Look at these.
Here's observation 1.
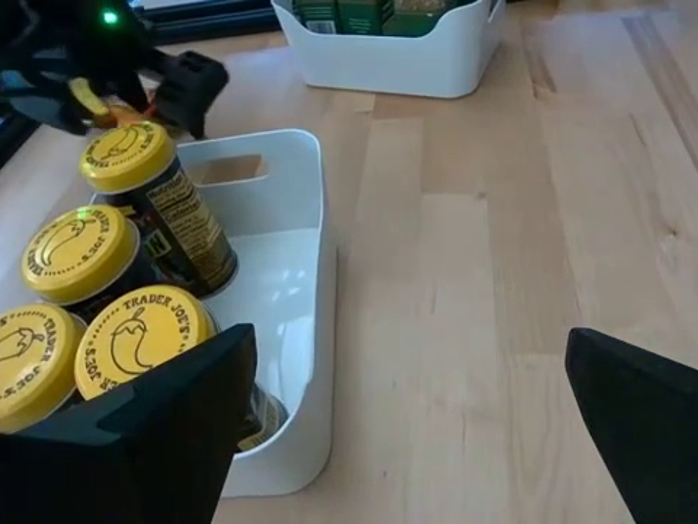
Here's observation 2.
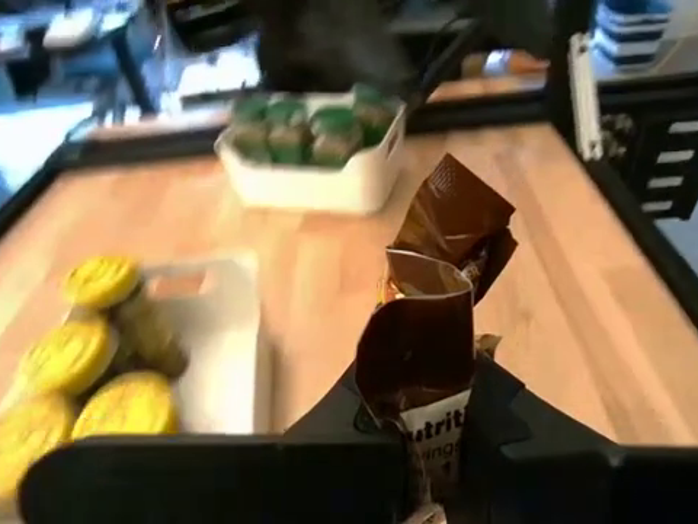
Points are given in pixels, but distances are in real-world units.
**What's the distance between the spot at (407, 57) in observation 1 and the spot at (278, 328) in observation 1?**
about 26.0 centimetres

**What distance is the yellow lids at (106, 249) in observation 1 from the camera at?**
about 20.0 centimetres

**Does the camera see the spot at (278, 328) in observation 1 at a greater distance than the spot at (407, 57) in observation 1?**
no

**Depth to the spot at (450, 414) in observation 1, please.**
about 24.3 centimetres

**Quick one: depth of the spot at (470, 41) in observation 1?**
about 38.1 centimetres

